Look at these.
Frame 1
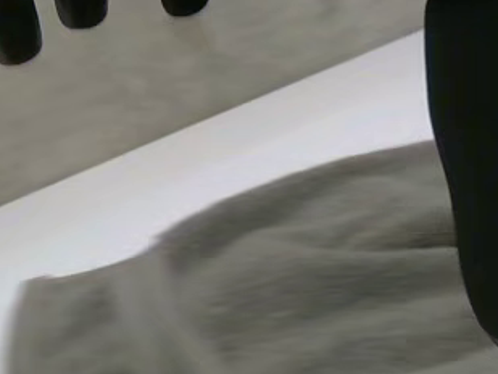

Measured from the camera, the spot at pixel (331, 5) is seventy-nine centimetres away.
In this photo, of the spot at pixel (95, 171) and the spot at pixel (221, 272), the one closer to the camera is the spot at pixel (221, 272).
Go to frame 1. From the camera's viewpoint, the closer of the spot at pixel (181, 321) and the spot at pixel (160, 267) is the spot at pixel (181, 321).
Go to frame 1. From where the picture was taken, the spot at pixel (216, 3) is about seventy-three centimetres away.
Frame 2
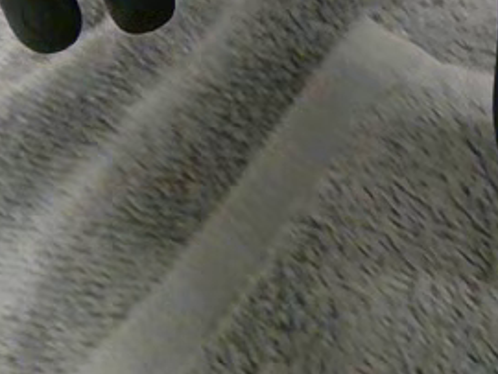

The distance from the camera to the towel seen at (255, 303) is thirteen centimetres.
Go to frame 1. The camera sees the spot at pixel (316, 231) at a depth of thirty-six centimetres.
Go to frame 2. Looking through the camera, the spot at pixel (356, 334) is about twelve centimetres away.
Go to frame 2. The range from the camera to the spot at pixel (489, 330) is eleven centimetres.
